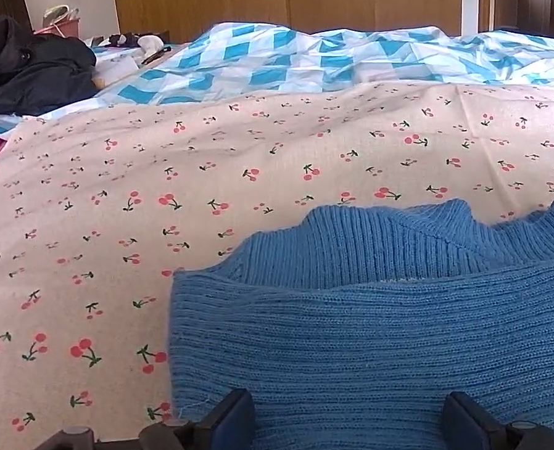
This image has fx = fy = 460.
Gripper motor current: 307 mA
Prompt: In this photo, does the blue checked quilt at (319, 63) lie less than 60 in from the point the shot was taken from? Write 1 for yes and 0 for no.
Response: 1

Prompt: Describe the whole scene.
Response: A blue ribbed knit garment lies on a pale cloth with a red cherry print, and dark gripper tips show at the bottom edge. Behind it is a rumpled blue and white checked cloth, with a black item and some clutter at the upper left. Brown wooden panels are visible along the top.

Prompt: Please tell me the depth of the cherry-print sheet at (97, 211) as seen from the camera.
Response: From where the picture was taken, the cherry-print sheet at (97, 211) is about 12.8 in away.

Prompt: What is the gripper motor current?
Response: The gripper motor current is 307 mA.

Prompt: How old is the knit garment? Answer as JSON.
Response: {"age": null, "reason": "The photo can't show how old the garment is."}

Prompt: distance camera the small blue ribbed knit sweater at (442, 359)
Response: The small blue ribbed knit sweater at (442, 359) appears at a camera distance of 6.0 in.

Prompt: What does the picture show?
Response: A blue ribbed knit garment lies on a pale cloth printed with red cherries, with a blue and white checked cloth behind it.

